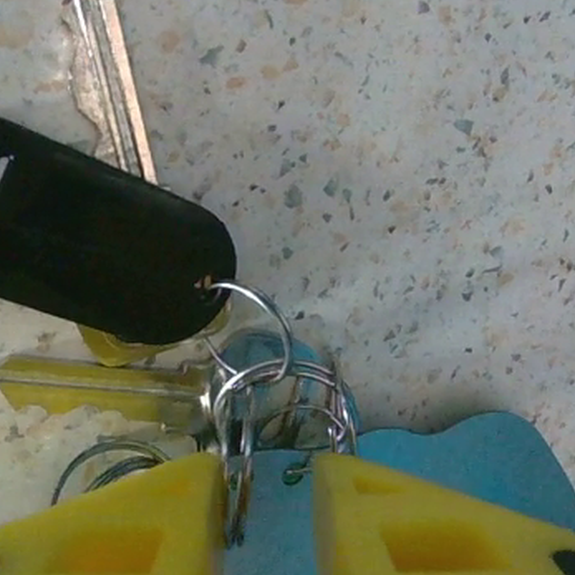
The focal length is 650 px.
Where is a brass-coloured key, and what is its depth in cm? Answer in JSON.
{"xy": [83, 391], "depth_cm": 9.6}
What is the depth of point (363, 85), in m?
0.105
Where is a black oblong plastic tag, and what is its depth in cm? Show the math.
Location: (58, 229)
Endpoints: (30, 308), (82, 152)
Size in pixels = sqrt((82 - 30)**2 + (308 - 152)**2) = 164 px
Real size ~ 2.1 cm
Distance = focal length * real size / size in pixels = 650 * 2.1 / 164 = 8.3 cm
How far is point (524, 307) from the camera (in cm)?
13.6
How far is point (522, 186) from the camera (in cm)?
12.7
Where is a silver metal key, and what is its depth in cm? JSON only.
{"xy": [108, 72], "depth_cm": 8.7}
